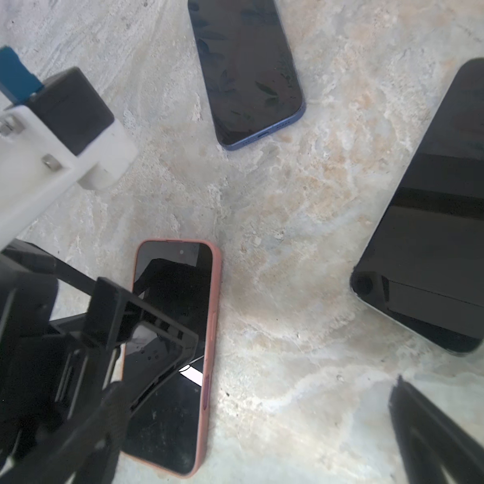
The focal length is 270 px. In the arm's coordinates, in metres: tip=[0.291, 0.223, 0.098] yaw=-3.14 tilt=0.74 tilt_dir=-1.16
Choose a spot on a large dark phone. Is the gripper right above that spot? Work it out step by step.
Large dark phone: pixel (480, 201)
Going straight down, the gripper lands at: (302, 353)
Offset right in the image ≈ 0.101 m
Offset up in the image ≈ 0.079 m
Image right, in the arm's axes = (cos(yaw), sin(yaw)) = (cos(-3.14), sin(-3.14)) = (-1.000, -0.002)
Image up, in the arm's axes = (-sin(yaw), cos(yaw)) = (0.002, -1.000)
Move = offset right × image right + offset up × image up = 0.101 × (-1.000, -0.002) + 0.079 × (0.002, -1.000) = (-0.101, -0.079) m
New position = tip + move = (0.291, 0.223) + (-0.101, -0.079) = (0.190, 0.144) m
Length of the move = √((-0.101)² + (-0.079)²) = 0.128 m
Lined up (within 0.02 m)? 0.128 ≥ 0.02, so no
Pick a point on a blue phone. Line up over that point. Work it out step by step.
Blue phone: pixel (249, 71)
Going straight down, the gripper lands at: (302, 353)
Offset right in the image ≈ -0.031 m
Offset up in the image ≈ 0.193 m
Image right, in the arm's axes = (cos(yaw), sin(yaw)) = (cos(-3.14), sin(-3.14)) = (-1.000, -0.002)
Image up, in the arm's axes = (-sin(yaw), cos(yaw)) = (0.002, -1.000)
Move = offset right × image right + offset up × image up = -0.031 × (-1.000, -0.002) + 0.193 × (0.002, -1.000) = (0.031, -0.193) m
New position = tip + move = (0.291, 0.223) + (0.031, -0.193) = (0.322, 0.030) m
Length of the move = √(0.031² + (-0.193)²) = 0.195 m
Already lined up (within 0.02 m)? 0.195 ≥ 0.02, so no
